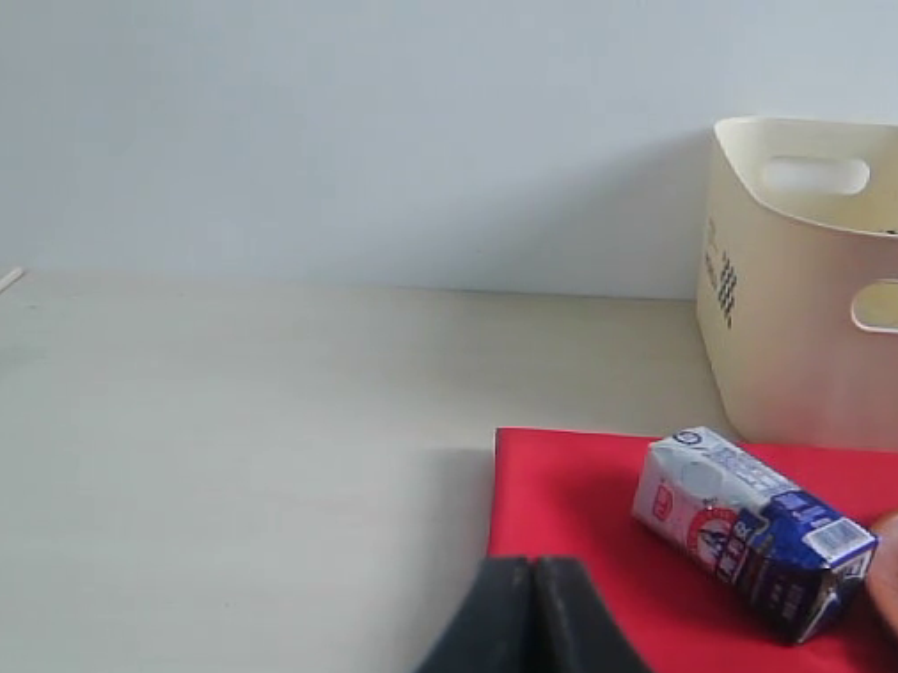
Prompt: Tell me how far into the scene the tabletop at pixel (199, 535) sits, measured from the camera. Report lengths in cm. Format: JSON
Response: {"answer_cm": 43.6}

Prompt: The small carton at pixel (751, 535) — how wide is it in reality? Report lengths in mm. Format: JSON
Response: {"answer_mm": 53}

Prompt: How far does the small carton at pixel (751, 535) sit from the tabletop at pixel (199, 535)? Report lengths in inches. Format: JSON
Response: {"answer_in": 10.5}

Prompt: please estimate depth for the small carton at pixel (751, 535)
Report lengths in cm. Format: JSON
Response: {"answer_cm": 37.2}

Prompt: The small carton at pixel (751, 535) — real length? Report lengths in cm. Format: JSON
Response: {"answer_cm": 10.6}

